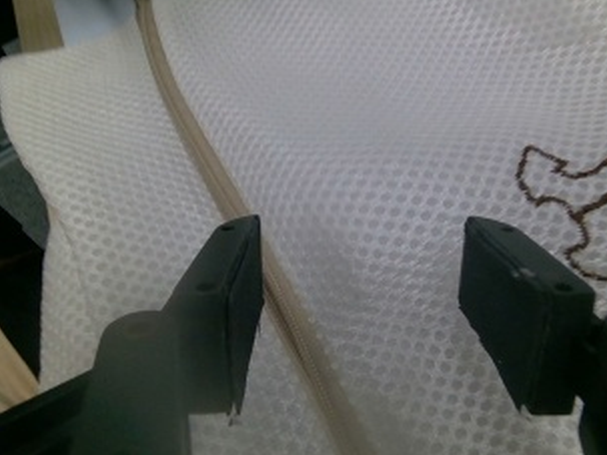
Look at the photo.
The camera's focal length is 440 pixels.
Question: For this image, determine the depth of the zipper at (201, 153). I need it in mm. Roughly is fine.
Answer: 167

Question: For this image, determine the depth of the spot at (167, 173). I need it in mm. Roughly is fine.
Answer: 165

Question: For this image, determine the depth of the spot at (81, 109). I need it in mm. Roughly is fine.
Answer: 191

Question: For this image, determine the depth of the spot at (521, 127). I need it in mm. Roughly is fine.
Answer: 142

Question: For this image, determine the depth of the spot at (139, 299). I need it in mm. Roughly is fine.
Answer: 127

